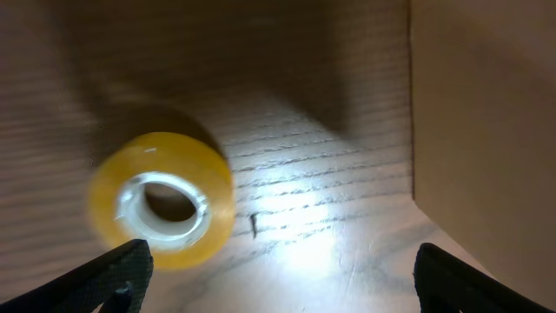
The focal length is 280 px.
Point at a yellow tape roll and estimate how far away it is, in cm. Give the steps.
Position in the image: (165, 157)
Edges: (101, 167), (230, 230)
Span in pixels = √((230 - 101)² + (230 - 167)²) = 144 px
True span ≈ 5.4 cm
Depth = focal length · true span / span in pixels = 280 · 5.4 / 144 = 10.5 cm
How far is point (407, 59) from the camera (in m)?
0.116
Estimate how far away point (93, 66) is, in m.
0.101
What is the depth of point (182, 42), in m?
0.102
